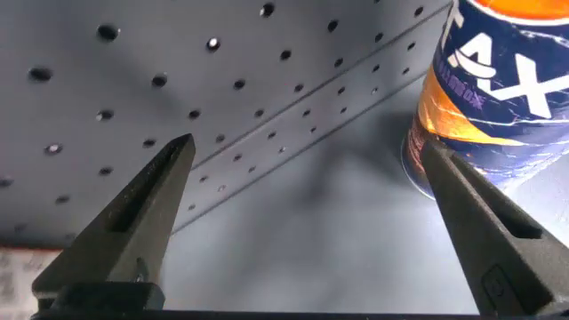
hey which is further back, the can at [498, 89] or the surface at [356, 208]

the surface at [356, 208]

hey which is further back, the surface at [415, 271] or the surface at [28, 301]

the surface at [415, 271]

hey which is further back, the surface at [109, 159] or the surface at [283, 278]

the surface at [283, 278]

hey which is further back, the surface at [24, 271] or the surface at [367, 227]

the surface at [367, 227]

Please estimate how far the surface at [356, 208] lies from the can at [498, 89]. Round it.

about 0.11 metres

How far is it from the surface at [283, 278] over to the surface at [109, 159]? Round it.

about 0.12 metres

